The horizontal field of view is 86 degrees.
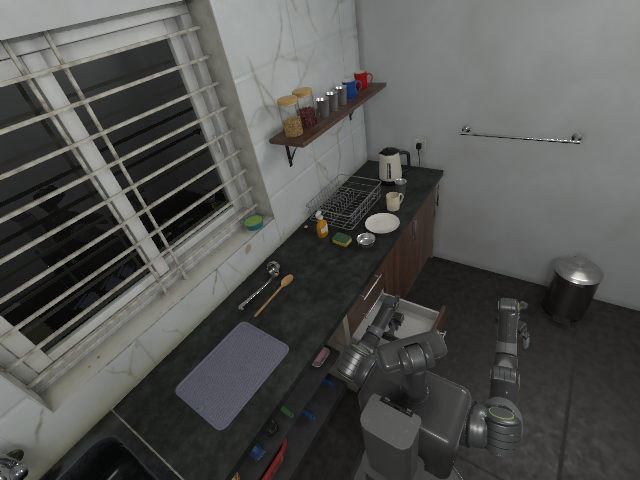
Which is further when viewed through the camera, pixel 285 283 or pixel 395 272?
pixel 395 272

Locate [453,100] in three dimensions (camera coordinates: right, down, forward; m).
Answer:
(0.811, -0.848, 2.076)

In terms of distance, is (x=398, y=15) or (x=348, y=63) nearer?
(x=398, y=15)

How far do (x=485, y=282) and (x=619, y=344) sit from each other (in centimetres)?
82.7

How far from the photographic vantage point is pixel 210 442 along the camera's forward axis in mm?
1208

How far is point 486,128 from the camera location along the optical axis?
6.783 ft

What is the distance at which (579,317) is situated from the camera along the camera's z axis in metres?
2.206

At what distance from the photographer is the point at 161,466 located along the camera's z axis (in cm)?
117.2

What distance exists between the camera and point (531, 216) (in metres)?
2.237

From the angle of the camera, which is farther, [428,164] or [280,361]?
[428,164]

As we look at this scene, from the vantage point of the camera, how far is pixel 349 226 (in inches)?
79.45

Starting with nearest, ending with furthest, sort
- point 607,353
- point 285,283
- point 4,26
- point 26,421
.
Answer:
point 4,26 → point 26,421 → point 285,283 → point 607,353

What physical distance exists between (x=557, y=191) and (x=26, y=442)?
2.755 m

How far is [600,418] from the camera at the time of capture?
5.855 ft

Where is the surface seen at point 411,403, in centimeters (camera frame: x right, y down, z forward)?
(25.9, 46.3, 96.8)

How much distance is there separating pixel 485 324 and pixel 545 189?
0.947 m

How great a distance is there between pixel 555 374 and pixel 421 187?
1.358 metres

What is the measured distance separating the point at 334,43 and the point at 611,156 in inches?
64.08

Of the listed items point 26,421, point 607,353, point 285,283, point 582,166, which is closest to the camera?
point 26,421

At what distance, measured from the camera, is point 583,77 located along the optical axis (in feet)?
5.511

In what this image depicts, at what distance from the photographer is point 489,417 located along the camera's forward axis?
0.939 m

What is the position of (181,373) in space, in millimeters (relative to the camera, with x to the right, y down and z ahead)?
(-587, 566, 1448)

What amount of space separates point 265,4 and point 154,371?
168.1 cm
